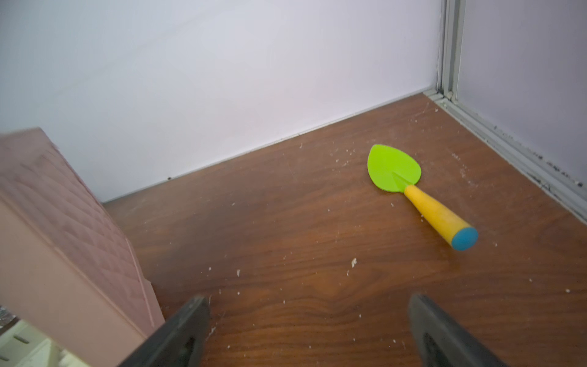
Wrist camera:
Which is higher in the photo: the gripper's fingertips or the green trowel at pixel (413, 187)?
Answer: the green trowel at pixel (413, 187)
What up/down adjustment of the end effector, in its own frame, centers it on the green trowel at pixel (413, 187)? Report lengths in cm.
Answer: down: 4.5
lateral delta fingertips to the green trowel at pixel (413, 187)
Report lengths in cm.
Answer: right: 15.8
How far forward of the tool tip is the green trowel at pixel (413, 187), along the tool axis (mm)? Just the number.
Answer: 195
